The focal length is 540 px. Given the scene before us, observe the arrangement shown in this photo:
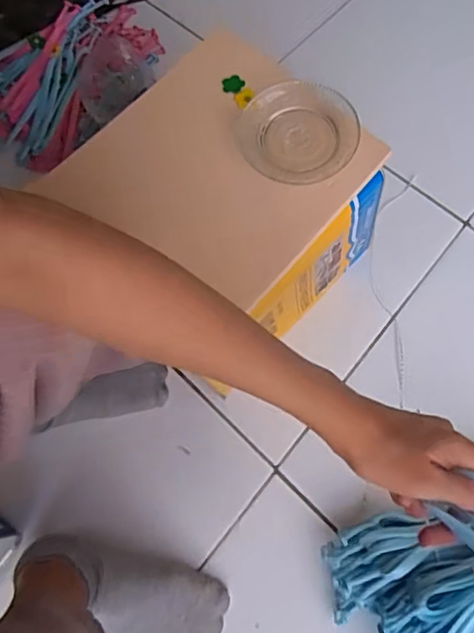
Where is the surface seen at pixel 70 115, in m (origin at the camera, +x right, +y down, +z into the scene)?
(-0.246, -0.305, 0.788)

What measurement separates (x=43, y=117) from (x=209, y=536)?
1.955ft

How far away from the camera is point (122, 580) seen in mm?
626

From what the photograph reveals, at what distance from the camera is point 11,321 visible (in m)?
0.330

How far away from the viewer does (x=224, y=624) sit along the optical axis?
64.3cm

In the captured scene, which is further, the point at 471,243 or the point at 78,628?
the point at 471,243

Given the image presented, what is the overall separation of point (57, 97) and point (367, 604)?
73.4cm

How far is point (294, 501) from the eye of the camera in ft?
2.182

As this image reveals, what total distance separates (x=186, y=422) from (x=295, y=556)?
18.2 centimetres

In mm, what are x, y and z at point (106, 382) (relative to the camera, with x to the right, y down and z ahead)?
(-143, 62, 683)

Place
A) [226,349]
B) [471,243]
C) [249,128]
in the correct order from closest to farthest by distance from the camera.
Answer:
1. [226,349]
2. [249,128]
3. [471,243]

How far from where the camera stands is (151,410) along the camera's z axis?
70.2 centimetres

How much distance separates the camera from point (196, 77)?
1.833 feet

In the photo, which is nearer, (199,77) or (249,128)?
(249,128)

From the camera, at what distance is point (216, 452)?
27.03 inches

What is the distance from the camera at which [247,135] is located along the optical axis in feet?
1.650

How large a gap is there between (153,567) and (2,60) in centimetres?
68.6

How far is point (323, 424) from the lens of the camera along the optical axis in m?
0.352

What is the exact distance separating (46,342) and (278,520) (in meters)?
0.411

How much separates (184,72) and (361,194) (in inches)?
9.43

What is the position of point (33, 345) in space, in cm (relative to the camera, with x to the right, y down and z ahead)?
(-11.3, 1.0, 33.9)

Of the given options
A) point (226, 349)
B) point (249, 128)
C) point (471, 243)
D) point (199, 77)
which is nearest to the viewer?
point (226, 349)
